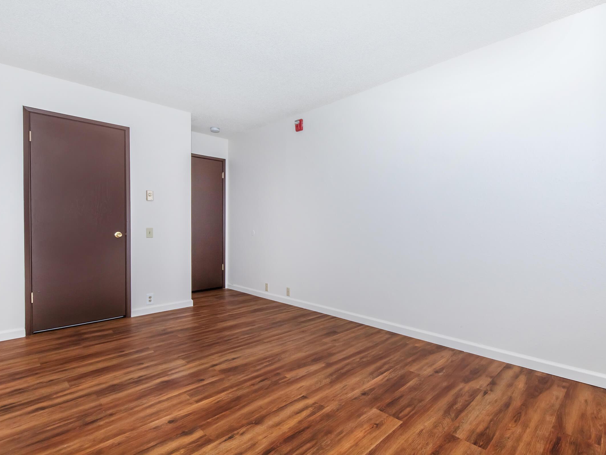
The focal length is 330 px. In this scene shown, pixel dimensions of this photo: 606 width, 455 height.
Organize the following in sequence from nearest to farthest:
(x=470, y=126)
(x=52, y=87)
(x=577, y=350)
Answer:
(x=577, y=350) → (x=470, y=126) → (x=52, y=87)

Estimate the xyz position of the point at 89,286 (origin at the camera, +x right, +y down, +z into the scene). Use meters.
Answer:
(-2.50, 0.69, 3.93)

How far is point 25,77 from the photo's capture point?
11.5 feet

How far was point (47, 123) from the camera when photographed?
3.63m

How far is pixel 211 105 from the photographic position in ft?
14.4

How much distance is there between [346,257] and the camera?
4168 mm

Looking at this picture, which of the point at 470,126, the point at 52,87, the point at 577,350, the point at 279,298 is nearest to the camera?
the point at 577,350

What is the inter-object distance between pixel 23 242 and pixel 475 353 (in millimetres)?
4650

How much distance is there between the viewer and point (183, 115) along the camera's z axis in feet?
15.4

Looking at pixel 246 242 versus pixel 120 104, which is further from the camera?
pixel 246 242

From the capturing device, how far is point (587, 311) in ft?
8.07

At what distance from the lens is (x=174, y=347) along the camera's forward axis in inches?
126

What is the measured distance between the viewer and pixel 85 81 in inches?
148

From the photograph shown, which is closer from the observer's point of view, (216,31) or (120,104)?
(216,31)

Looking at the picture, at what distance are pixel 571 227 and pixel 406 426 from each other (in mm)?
1979

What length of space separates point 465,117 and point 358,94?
1376 millimetres

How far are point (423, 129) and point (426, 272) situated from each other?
4.85ft

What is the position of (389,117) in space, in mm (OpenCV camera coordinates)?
(976, -1243, 3699)

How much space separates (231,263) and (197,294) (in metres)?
0.80

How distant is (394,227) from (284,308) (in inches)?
79.4

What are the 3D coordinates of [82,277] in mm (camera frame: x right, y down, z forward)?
(-2553, 579, 3875)

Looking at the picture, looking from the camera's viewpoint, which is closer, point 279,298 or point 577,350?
point 577,350

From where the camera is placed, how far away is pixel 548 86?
2628mm
